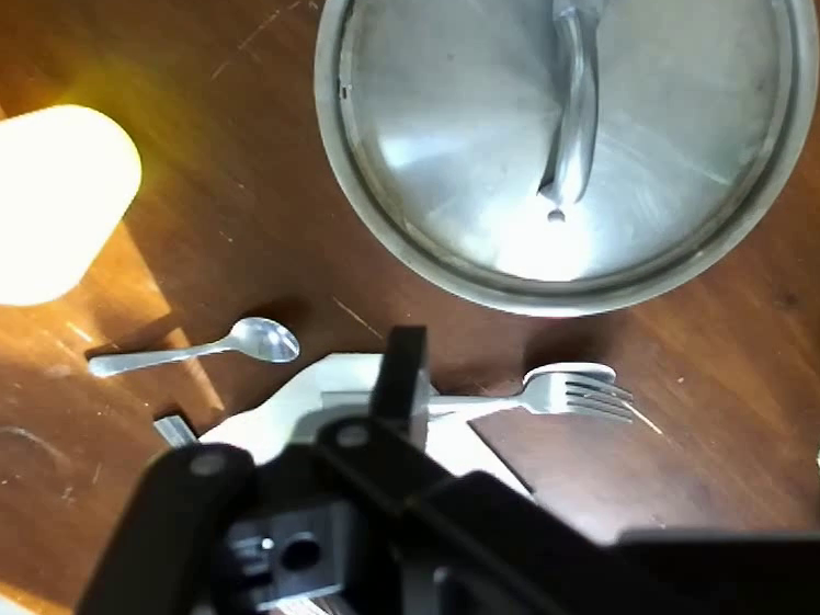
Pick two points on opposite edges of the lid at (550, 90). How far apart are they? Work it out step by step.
Real span ≈ 19.3 cm
Endpoints: (315, 90), (816, 90)
Span in pixels = 816 − 315 = 501 px
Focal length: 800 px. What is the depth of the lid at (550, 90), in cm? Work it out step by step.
Distance from the camera = focal length × real span / span in pixels = 800 × 19.3 / 501 = 30.8 cm
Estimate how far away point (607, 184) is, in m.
0.324
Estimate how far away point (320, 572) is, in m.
0.115
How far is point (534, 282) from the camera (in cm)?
35.0
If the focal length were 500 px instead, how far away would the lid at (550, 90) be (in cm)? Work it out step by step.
Distance from the camera = focal length × real span / span in pixels = 500 × 19.3 / 501 = 19.3 cm
